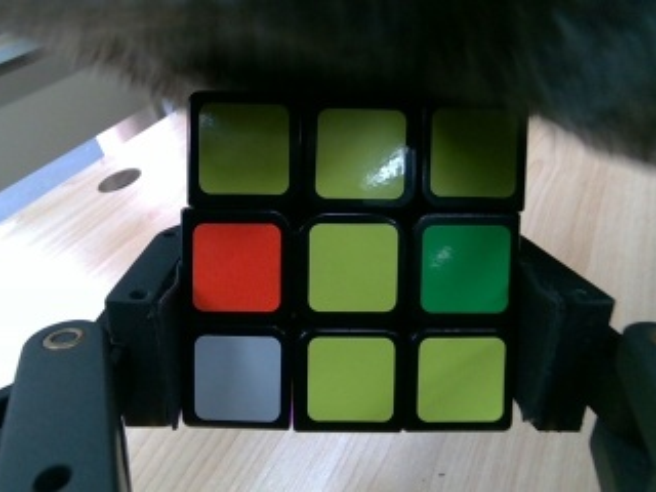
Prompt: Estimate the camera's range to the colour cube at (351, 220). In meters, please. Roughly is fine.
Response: around 0.08 meters

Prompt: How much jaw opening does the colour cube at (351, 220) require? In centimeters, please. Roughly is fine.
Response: around 6 centimeters

